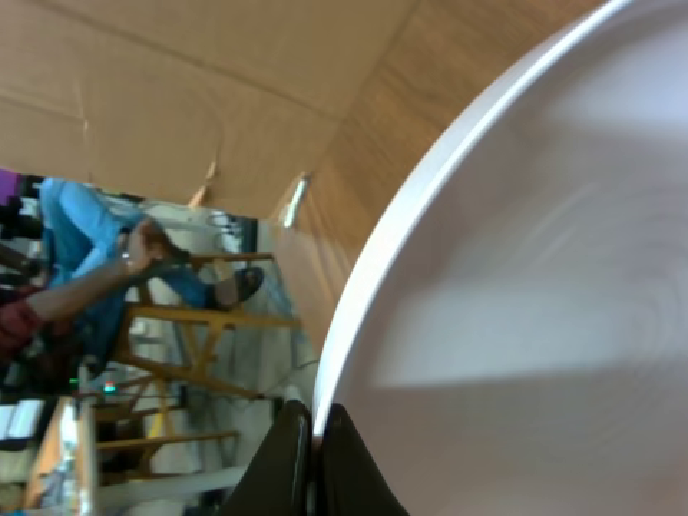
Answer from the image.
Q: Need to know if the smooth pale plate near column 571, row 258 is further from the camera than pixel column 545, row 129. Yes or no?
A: yes
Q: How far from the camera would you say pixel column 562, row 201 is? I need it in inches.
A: 4.6 inches
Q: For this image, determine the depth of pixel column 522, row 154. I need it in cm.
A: 10.3 centimeters
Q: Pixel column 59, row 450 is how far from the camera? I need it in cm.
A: 127.5 centimeters
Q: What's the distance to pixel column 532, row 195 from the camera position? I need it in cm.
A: 11.1 centimeters
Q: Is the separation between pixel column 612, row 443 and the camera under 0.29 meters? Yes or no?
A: yes
